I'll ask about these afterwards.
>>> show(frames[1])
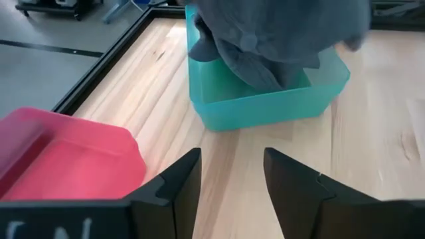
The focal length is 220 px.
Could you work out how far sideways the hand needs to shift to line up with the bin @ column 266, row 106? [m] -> right by 0.053
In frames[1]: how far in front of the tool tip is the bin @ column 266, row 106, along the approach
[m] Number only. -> 0.155
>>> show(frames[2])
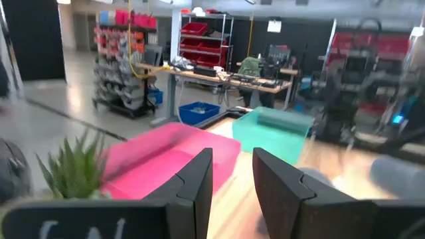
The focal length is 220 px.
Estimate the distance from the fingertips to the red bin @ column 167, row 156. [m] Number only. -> 0.418
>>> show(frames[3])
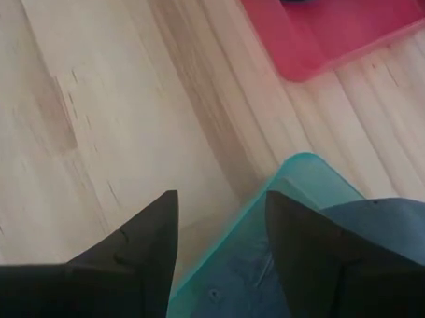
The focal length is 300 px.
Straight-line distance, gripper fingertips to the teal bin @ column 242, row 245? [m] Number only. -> 0.111
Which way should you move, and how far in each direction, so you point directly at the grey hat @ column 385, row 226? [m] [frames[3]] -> right by 0.096, down by 0.044
